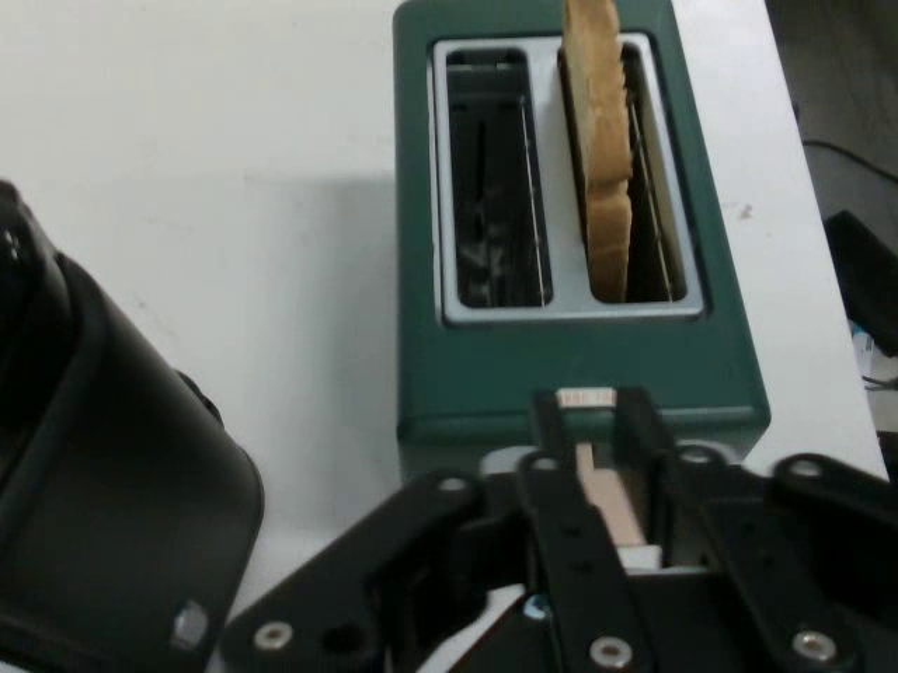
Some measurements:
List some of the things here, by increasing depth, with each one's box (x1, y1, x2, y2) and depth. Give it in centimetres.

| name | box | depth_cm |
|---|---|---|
| bread slice | [563, 0, 631, 301] | 29.2 |
| green toaster | [394, 0, 770, 477] | 33.8 |

